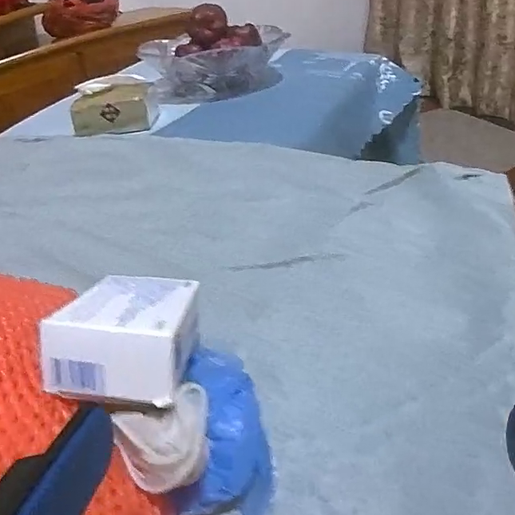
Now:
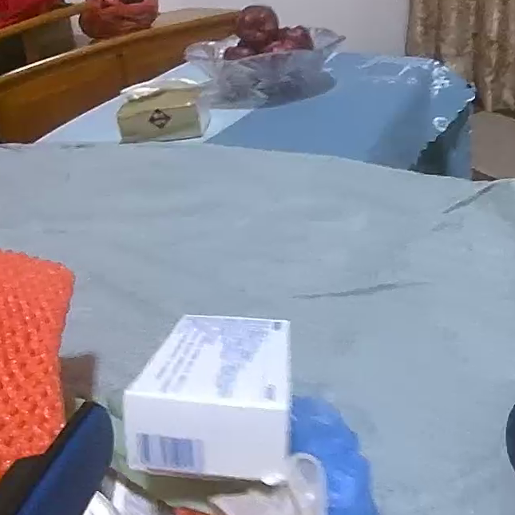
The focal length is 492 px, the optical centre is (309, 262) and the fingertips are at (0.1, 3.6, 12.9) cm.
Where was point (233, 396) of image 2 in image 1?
[128, 326]
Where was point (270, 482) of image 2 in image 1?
[160, 405]
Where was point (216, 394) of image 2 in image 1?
[115, 325]
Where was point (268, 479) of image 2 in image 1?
[158, 402]
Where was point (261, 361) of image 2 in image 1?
[162, 306]
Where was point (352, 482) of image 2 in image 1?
[240, 414]
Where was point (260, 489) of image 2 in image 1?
[153, 413]
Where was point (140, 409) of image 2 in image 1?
[53, 335]
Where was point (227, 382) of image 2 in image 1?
[128, 318]
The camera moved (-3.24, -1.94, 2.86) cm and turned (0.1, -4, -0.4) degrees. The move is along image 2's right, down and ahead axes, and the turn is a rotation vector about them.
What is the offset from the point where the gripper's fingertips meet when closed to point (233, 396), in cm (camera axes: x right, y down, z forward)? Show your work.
Match in image 1: (128, 326)
Lens distortion: large, but it has little effect on this depth
With the camera's turn undone = (128, 326) rotated by (-0.1, 4, 0.4) degrees = (166, 324)
Shift in y = 324 − 396 = -72 px
Pixels from centre = 324 − 262 = 62 px
Depth = (focal length × move down − pixels from centre × move ahead) / shift = (492 × (-1.94) − 62 × 2.86) / (-72) = (-954.48 − 177.32) / (-72) = -1131.8 / (-72) = 15.7 cm
Right of the camera = (x − centre x) × depth / focal length = (233 − 309) × 15.7 / 492 = -2.4 cm
Down from the camera = (y − centre y) × depth / focal length = (396 − 262) × 15.7 / 492 = 4.3 cm
Offset = (right, down, depth) − fingertips = (-2.4, 4.3, 15.7) − (0.1, 3.6, 12.9) = (-2.5, 0.7, 2.8) cm
Would closing now pinch that exact spot? no
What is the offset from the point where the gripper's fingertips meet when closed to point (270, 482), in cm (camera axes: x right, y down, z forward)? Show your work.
Match in image 1: (160, 405)
Lens distortion: too large to triangulate
Depth ≈ 15.3 cm
Right of the camera ≈ -1.3 cm
Down from the camera ≈ 7.4 cm
Offset = (right, down, depth) − fingertips = (-1.3, 7.4, 15.3) − (0.1, 3.6, 12.9) = (-1.4, 3.8, 2.4) cm
Would closing now pinch that exact spot? no
